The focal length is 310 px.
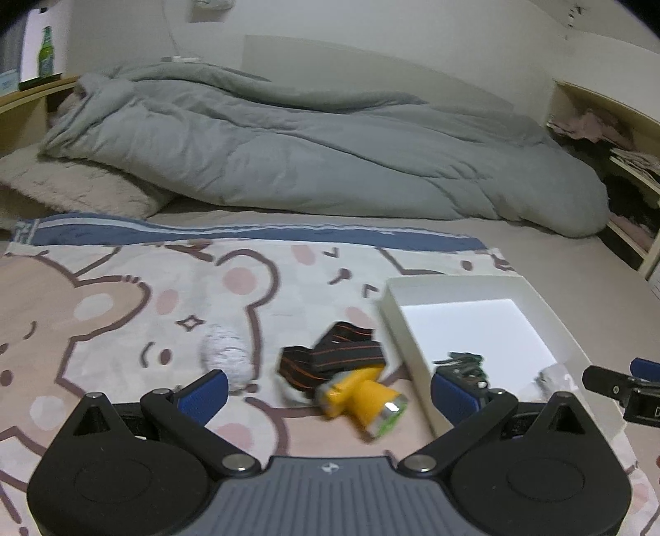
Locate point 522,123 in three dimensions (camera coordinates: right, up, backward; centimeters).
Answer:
(75.1, 72.8, -90.7)

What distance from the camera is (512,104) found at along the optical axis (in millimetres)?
1021

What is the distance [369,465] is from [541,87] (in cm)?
172.4

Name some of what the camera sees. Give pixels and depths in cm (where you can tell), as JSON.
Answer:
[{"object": "pale packet", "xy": [555, 377], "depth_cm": 34.2}, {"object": "white tray", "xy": [398, 321], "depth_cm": 37.4}, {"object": "yellow headlamp", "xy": [361, 398], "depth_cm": 28.2}, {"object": "white knitted ball", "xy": [228, 358], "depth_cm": 28.9}, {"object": "cartoon-bear blanket", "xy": [124, 313], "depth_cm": 33.8}, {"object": "dark hair ties", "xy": [462, 362]}]

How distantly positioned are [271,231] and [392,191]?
0.298 meters

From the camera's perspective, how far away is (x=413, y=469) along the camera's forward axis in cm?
6.0

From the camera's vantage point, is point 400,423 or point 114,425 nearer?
point 114,425

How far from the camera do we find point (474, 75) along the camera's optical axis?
36.30 inches

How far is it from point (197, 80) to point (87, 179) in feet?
1.353

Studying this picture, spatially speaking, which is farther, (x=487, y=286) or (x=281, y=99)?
(x=281, y=99)

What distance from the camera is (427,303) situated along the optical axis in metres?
0.450

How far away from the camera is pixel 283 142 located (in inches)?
23.53

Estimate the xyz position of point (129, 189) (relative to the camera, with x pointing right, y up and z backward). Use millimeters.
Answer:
(-388, 224, -469)

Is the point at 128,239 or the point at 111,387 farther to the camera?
the point at 128,239

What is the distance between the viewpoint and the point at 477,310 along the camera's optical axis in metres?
0.461

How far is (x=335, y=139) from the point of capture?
2.042 feet

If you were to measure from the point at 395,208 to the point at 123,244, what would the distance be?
547mm

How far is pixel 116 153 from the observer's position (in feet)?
1.351
